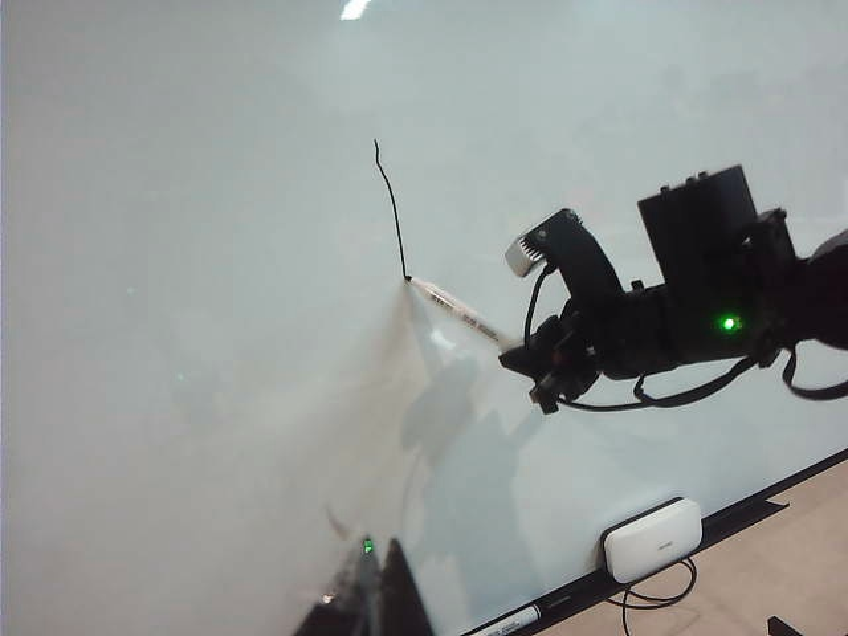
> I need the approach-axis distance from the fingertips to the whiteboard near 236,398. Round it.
About 0.35 m
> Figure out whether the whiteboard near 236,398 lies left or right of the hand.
Left
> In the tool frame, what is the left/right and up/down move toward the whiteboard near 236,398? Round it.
0.16 m to the left / 0.22 m down
